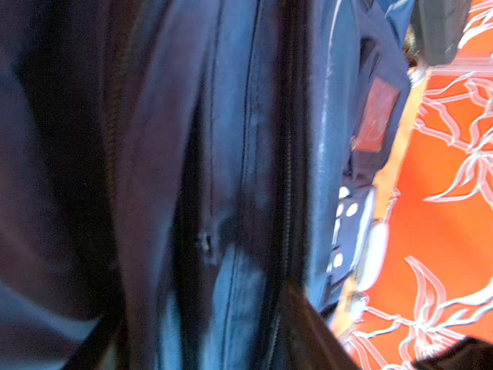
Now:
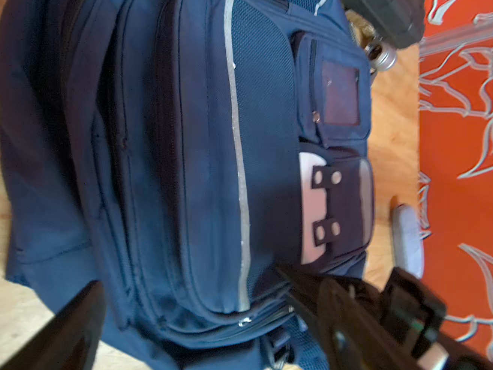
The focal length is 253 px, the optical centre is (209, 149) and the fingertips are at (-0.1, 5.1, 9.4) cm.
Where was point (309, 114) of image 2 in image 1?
[349, 140]
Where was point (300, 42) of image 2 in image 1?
[369, 55]
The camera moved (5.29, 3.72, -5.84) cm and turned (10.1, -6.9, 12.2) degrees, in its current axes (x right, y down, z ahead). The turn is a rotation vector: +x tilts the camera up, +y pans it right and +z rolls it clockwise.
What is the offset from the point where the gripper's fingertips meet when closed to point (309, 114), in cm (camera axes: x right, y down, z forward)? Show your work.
Match in image 1: (349, 140)
Lens distortion: small
Without the rotation = (349, 140) rotated by (-10.1, 6.9, -12.2) degrees = (391, 150)
Disparity in x = 391 - 309 = 82 px
Pixels from centre = 391 - 209 = 182 px
Depth = (focal length × move right - pixels from centre × move ahead) / disparity = (253 × 5.29 - 182 × (-5.84)) / 82 = (1338.37 - (-1062.88)) / 82 = 2401.25 / 82 = 29.3 cm
Right of the camera ≈ 11.5 cm
Down from the camera ≈ -3.7 cm
Offset = (right, down, depth) - fingertips = (11.5, -3.7, 29.3) - (-0.1, 5.1, 9.4) = (11.6, -8.8, 19.9) cm
Is that point where the fingertips would close? no
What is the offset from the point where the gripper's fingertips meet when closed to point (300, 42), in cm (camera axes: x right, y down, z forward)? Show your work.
Match in image 1: (369, 55)
Lens distortion: small
Without the rotation = (369, 55) rotated by (-10.1, 6.9, -12.2) degrees = (383, 63)
Disparity in x = 383 - 300 = 83 px
Pixels from centre = 383 - 209 = 174 px
Depth = (focal length × move right - pixels from centre × move ahead) / disparity = (253 × 5.29 - 174 × (-5.84)) / 83 = (1338.37 - (-1016.16)) / 83 = 2354.53 / 83 = 28.4 cm
Right of the camera ≈ 10.2 cm
Down from the camera ≈ -11.1 cm
Offset = (right, down, depth) - fingertips = (10.2, -11.1, 28.4) - (-0.1, 5.1, 9.4) = (10.3, -16.2, 19.0) cm
Is that point where the fingertips would close? no
